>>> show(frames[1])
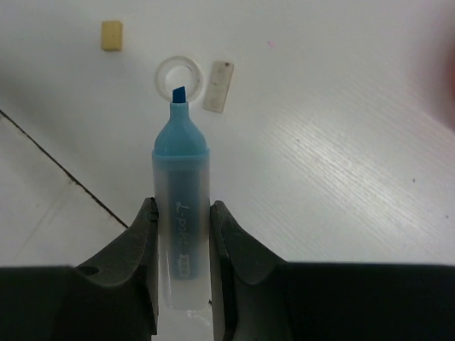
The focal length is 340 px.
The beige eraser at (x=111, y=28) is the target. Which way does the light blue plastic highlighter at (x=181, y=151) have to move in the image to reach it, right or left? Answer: left
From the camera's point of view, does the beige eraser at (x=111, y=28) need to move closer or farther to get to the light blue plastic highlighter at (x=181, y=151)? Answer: closer
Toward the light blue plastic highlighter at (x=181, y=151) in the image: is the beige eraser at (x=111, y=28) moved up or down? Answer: down
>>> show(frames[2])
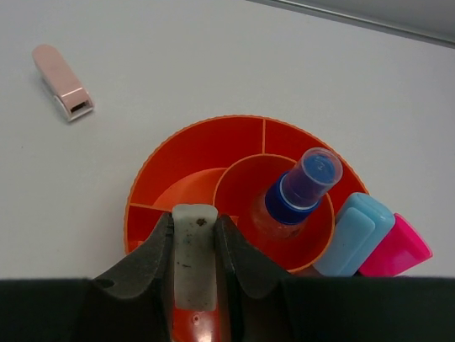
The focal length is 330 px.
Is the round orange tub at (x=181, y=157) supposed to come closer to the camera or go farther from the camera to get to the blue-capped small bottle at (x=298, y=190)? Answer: closer
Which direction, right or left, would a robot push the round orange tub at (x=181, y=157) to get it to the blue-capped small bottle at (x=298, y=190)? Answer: right
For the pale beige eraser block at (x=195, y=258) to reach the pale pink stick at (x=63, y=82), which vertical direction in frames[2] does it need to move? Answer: up
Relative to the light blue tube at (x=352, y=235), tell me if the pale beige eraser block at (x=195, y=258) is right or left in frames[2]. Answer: left
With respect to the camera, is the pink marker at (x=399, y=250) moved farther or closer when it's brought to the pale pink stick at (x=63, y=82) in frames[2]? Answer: farther
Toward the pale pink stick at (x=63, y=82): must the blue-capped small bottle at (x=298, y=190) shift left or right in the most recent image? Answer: left
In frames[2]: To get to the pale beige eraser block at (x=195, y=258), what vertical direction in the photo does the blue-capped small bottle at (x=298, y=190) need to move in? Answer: down
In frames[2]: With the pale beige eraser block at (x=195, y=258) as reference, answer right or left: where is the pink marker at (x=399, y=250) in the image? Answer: right
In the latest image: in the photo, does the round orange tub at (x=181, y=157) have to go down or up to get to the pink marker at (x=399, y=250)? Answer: down
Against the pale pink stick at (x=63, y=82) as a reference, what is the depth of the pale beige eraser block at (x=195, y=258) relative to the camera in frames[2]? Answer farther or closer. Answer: closer
